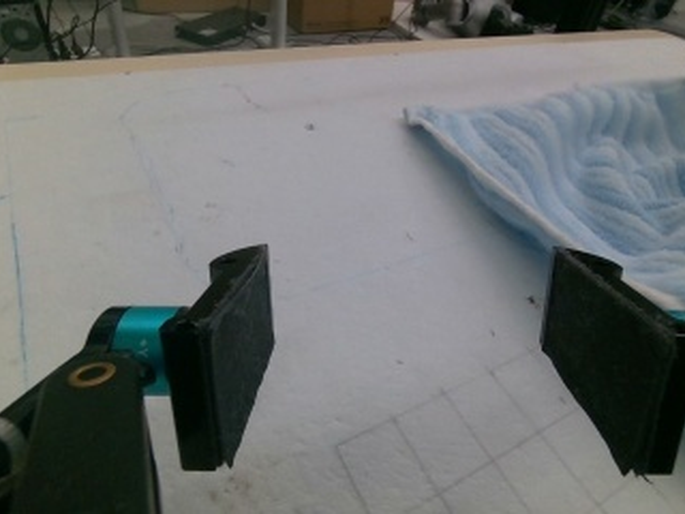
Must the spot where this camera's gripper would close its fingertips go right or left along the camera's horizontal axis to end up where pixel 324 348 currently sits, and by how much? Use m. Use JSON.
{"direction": "left", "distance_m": 0.021}

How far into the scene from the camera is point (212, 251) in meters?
0.185

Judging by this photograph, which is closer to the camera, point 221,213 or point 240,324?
point 240,324

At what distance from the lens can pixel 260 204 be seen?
21.0cm

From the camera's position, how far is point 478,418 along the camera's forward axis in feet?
0.468

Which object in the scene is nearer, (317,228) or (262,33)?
(317,228)

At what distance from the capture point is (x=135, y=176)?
0.215m

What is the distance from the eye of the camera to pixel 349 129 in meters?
0.271

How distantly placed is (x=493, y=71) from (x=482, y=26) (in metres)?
2.200

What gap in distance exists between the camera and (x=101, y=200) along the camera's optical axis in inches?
7.89

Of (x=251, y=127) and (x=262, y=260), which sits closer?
(x=262, y=260)

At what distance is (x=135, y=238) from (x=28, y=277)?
3.7cm

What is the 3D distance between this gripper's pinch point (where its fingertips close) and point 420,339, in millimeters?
56

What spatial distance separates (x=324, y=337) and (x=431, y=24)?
8.414 feet

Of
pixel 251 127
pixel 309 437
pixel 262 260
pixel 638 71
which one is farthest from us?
pixel 638 71

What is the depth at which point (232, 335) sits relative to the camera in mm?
76

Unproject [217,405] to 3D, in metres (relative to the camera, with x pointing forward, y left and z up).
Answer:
(0.070, 0.019, -0.022)

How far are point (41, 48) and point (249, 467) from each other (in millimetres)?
1519

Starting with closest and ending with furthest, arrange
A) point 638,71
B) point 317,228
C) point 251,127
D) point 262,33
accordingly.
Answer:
point 317,228 → point 251,127 → point 638,71 → point 262,33

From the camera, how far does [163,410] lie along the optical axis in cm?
12.1

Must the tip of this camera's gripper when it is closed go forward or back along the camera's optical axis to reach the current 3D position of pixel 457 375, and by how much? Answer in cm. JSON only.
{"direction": "forward", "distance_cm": 4.1}

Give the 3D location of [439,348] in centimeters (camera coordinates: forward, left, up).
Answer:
(16.1, -3.4, -3.2)

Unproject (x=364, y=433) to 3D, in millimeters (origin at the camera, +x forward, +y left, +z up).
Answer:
(136, -7, -52)

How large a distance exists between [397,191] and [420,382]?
0.108 metres

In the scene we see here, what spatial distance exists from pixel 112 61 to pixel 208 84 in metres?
0.068

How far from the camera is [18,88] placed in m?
0.263

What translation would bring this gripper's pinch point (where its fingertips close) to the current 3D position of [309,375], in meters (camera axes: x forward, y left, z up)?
(0.036, 0.025, -0.030)
